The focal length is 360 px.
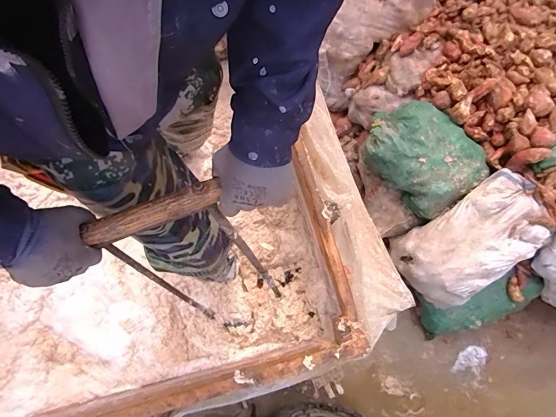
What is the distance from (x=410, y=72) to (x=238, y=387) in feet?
6.083

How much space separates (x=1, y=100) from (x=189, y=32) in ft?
0.411

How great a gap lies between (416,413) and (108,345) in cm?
185.4

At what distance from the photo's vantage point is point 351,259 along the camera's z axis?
37.46 inches

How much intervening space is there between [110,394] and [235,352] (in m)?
0.356

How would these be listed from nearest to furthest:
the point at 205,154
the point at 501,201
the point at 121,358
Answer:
the point at 121,358 → the point at 205,154 → the point at 501,201

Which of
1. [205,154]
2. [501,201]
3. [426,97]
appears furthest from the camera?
[426,97]

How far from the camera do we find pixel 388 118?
191.3 centimetres

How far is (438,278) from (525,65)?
1269 millimetres

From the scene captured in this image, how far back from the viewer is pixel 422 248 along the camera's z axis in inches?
69.79

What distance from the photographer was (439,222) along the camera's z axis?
1750 millimetres

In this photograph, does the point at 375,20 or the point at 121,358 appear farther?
the point at 375,20

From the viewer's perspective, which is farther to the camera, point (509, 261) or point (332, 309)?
point (509, 261)

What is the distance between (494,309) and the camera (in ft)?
6.498

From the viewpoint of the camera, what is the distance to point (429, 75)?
6.265 ft

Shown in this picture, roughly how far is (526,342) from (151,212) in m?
2.550

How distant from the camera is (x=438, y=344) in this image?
2.139 meters

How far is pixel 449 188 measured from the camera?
66.69 inches

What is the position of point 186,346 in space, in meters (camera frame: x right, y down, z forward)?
(-0.259, 0.390, 1.018)

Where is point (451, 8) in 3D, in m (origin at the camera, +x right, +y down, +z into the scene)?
(1.026, -1.187, 2.132)

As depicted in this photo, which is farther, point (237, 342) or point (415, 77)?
point (415, 77)

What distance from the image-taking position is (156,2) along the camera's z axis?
0.188 metres

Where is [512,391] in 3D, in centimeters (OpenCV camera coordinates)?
(141.7, 110.8, 217.9)
